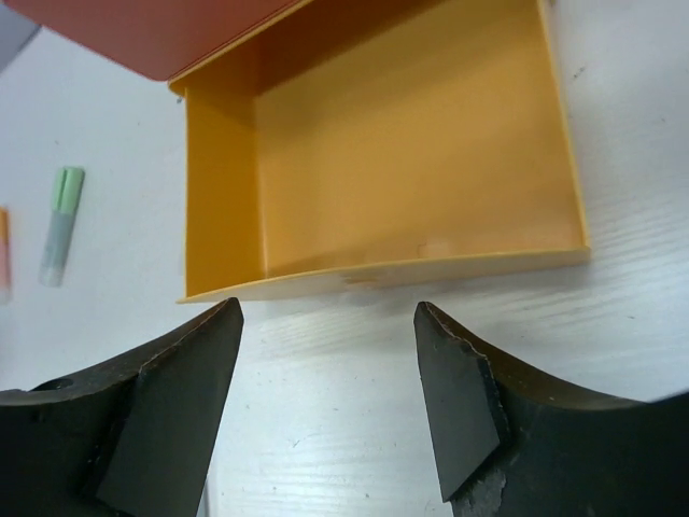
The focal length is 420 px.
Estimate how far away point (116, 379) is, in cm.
7.9
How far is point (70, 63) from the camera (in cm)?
45.7
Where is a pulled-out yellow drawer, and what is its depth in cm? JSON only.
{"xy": [221, 183], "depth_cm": 24.5}
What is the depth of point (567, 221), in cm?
17.8
